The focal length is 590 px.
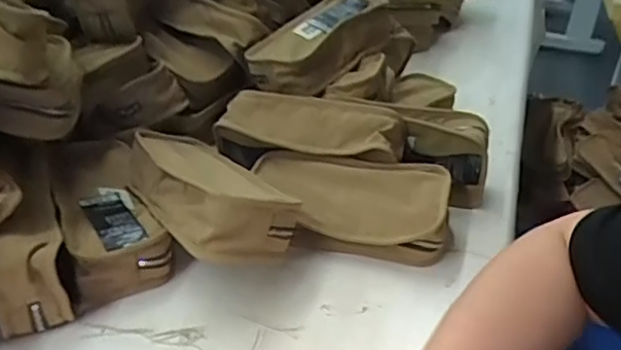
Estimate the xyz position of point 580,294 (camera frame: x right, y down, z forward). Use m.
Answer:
(0.172, 0.076, 0.379)

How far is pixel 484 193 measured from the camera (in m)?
0.60

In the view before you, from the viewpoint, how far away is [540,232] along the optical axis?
0.42 meters

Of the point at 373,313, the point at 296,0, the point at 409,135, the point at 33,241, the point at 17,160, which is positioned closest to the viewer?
the point at 33,241

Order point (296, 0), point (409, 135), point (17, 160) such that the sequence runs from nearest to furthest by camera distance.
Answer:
point (17, 160)
point (409, 135)
point (296, 0)

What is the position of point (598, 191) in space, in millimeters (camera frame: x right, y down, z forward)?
(574, 34, 1182)

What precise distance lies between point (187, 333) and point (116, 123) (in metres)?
0.31

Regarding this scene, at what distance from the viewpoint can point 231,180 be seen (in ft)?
1.74

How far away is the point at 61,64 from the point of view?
519 mm

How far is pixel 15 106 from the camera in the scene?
49.1 cm

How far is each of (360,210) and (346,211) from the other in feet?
0.04

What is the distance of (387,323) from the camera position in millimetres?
470

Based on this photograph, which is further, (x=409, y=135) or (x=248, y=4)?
(x=248, y=4)

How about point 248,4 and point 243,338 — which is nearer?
point 243,338

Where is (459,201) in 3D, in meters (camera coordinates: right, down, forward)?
(0.153, 0.027, 0.612)

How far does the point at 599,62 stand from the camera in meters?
2.66

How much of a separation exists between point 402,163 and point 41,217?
12.49 inches

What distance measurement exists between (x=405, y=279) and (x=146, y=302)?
221mm

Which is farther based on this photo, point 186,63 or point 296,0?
point 296,0

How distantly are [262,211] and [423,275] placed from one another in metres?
0.16

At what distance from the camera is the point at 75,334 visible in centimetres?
46.3

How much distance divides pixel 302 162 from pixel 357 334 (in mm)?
193

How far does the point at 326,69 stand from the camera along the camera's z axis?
687 mm
